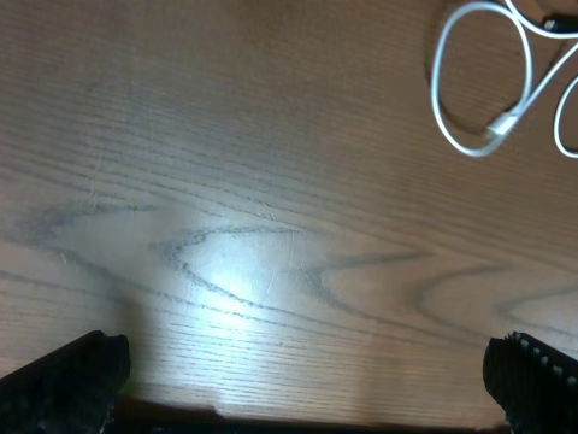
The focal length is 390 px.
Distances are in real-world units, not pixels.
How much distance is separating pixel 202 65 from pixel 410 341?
0.29 meters

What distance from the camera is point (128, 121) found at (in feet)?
0.85

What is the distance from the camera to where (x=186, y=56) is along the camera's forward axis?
0.25 m

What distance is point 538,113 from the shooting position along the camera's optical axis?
289 mm

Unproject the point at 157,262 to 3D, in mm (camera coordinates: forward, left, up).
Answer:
(299, 98, -34)

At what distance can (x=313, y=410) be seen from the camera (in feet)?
1.24

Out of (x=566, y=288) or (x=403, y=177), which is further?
(x=566, y=288)

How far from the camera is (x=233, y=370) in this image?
34.7 cm

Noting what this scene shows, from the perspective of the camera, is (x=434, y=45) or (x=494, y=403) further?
(x=494, y=403)

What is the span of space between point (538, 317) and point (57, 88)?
445 millimetres

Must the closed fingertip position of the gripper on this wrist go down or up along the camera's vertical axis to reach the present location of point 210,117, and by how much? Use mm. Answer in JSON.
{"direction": "up", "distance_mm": 100}

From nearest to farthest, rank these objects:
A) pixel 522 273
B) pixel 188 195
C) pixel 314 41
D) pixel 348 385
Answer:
pixel 314 41 → pixel 188 195 → pixel 522 273 → pixel 348 385

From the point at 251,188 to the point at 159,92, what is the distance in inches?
3.42

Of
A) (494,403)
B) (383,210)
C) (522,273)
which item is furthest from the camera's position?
(494,403)

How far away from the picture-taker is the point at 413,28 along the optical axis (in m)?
0.26

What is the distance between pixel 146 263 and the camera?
29.8cm

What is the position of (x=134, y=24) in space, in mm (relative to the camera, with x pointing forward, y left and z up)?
(237, 92, 115)

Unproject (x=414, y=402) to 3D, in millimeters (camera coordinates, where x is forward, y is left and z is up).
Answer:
(392, -129, -190)

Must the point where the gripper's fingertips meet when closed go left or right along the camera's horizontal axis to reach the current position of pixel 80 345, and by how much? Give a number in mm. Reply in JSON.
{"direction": "left", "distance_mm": 49}

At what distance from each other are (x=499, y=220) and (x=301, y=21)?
224mm

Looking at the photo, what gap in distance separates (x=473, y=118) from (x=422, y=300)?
161mm

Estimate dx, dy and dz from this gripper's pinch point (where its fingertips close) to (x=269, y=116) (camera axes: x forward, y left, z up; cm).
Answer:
(17.2, 1.7, 10.2)

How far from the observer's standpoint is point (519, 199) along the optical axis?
31.6cm

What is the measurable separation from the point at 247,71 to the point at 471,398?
39.0 centimetres

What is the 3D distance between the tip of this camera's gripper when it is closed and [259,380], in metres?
0.29

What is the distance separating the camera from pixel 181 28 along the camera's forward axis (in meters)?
0.24

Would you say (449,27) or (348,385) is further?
(348,385)
